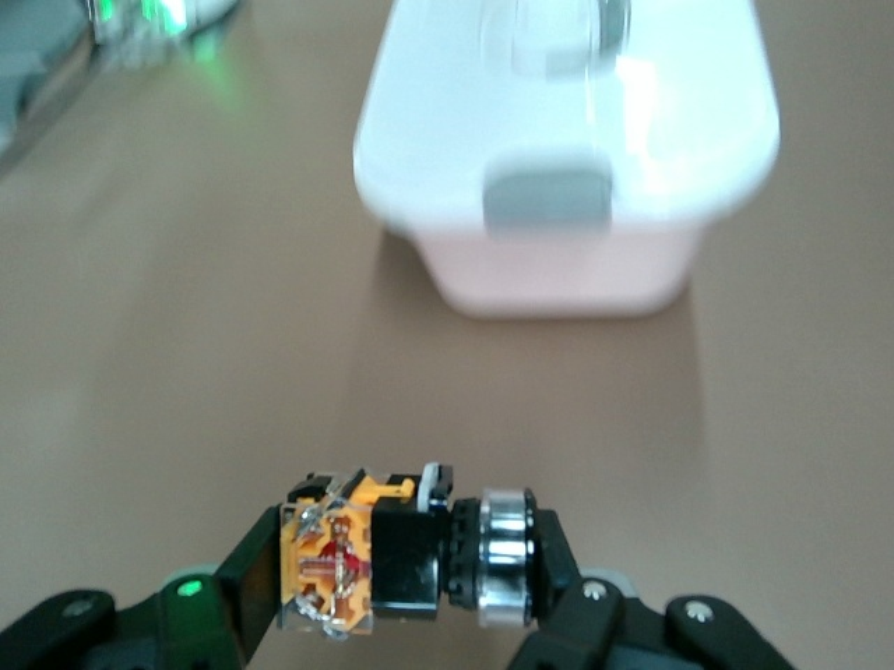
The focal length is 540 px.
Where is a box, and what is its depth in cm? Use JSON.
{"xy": [566, 155], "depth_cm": 27.7}
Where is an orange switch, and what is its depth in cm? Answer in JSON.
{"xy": [398, 554], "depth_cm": 13.3}
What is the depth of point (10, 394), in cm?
47.1
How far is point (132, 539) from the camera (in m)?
0.383
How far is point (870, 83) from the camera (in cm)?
46.4
